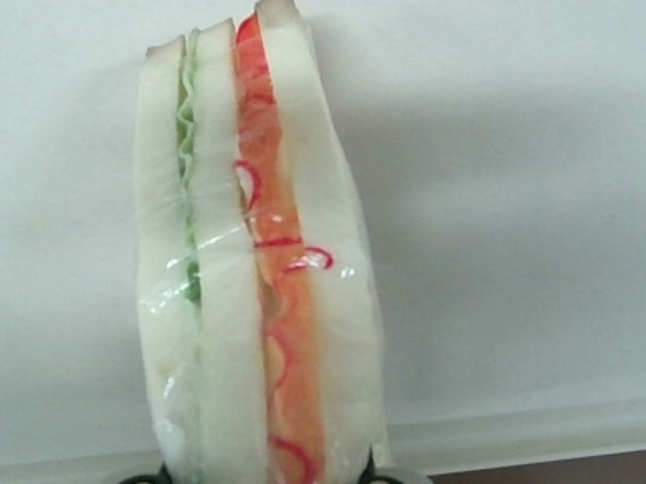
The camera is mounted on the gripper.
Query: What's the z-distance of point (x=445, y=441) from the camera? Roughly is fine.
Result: approximately 27 centimeters
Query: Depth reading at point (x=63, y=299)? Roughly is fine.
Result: approximately 24 centimeters
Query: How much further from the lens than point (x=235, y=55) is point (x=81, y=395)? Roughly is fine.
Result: approximately 11 centimeters
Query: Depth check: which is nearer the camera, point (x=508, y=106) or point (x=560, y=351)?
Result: point (x=508, y=106)
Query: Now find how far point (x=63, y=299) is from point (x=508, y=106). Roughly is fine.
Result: approximately 18 centimeters
